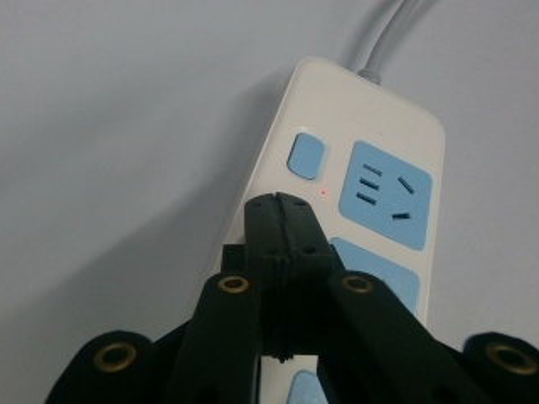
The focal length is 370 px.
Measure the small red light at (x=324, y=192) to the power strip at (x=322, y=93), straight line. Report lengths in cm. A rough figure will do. Best guess: 4 cm.
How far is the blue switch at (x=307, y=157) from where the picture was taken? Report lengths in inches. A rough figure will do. About 5 in.
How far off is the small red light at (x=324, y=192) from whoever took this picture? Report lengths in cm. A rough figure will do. It's about 13 cm away.
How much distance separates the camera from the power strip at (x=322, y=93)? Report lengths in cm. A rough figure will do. That's 14 cm.
